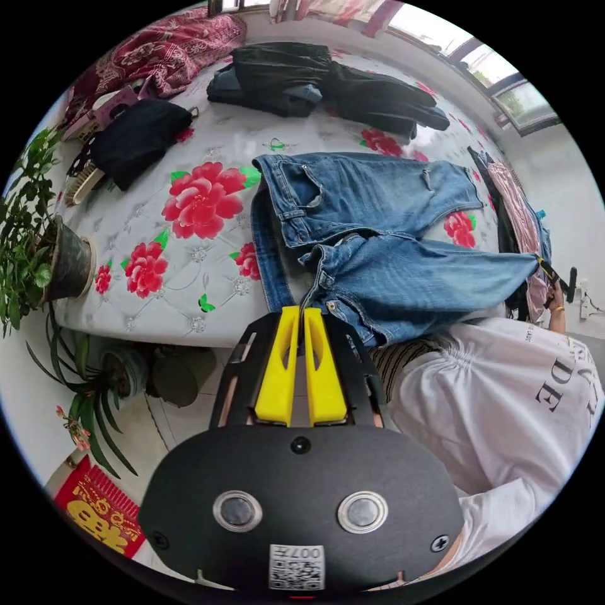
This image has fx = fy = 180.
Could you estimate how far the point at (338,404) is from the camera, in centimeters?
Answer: Approximately 6.4 cm
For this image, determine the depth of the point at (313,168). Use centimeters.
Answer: Approximately 29.8 cm
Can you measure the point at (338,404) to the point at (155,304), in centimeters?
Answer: Approximately 39.2 cm
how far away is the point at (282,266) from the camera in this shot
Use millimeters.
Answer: Approximately 312 mm
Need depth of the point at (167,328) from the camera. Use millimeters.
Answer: Approximately 294 mm
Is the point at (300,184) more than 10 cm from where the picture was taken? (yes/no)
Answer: Yes
